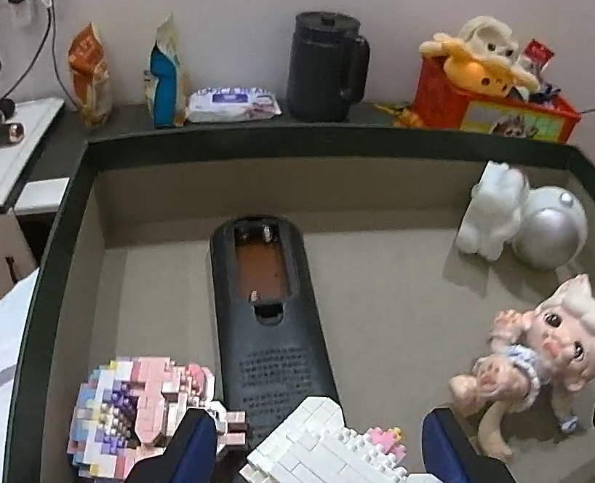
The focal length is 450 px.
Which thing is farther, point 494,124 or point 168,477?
point 494,124

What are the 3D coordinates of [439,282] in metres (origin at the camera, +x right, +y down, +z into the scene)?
(0.071, 0.020, 0.217)

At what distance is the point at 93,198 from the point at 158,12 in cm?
82.3

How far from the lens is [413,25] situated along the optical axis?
0.915 meters

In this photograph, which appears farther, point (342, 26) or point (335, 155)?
point (342, 26)

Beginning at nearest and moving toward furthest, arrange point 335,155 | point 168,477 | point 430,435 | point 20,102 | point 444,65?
point 168,477, point 430,435, point 335,155, point 444,65, point 20,102

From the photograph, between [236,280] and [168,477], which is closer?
[168,477]

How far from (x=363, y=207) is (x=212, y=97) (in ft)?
2.576

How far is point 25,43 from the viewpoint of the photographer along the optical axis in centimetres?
81.0

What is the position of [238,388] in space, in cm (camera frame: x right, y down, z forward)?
(-2.2, 5.3, 15.6)

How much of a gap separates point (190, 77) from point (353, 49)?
1.244 ft

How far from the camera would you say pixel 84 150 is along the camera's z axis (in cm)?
18.7

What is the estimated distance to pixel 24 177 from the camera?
2.443 feet

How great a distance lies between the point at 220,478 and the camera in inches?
5.39

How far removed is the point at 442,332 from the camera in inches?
7.70

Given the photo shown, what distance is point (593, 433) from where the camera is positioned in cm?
15.8

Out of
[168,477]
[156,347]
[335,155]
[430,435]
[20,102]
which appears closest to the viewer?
[168,477]

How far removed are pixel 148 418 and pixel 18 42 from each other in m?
1.035

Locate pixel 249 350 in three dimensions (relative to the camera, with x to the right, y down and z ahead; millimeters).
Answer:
(-19, 41, 166)

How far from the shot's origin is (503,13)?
2.910 ft

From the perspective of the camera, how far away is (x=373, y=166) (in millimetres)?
228

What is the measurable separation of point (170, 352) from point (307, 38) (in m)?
0.775

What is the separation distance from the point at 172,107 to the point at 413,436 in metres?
0.825
